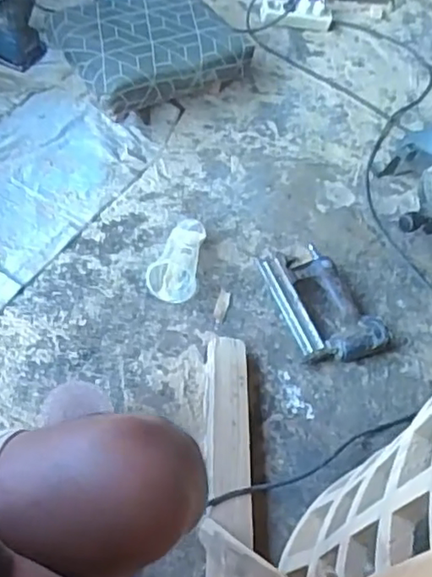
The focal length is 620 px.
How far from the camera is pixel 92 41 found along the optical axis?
128.9cm

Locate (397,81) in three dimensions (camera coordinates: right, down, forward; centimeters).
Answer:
(44.6, -51.0, 167.1)

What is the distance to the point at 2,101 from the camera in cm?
130.7

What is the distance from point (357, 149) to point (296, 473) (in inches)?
32.14

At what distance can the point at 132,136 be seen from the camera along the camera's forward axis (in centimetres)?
131.1

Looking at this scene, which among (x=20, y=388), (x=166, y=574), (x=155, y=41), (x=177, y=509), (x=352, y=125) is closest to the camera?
(x=177, y=509)

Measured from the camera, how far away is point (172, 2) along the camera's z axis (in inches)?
56.15

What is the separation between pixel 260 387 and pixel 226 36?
76.6cm

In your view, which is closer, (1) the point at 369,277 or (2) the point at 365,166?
(1) the point at 369,277

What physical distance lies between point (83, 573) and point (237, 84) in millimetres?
1299

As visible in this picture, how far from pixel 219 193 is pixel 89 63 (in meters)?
0.38

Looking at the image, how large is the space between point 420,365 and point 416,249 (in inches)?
11.00

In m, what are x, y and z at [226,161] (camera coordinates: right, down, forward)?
(0.018, -0.266, 1.357)

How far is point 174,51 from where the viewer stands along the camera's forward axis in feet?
4.32

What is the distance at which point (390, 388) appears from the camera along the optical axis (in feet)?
3.56

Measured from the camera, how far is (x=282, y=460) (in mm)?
958

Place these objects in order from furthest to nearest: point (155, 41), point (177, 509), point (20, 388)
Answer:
point (155, 41) > point (20, 388) > point (177, 509)

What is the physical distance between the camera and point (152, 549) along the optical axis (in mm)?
375

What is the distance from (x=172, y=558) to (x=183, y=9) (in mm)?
1145

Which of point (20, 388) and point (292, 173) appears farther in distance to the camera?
point (292, 173)

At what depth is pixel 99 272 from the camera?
3.593ft

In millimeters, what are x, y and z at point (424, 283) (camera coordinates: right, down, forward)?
(398, -4, 1255)

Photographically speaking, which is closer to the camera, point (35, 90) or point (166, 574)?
point (166, 574)
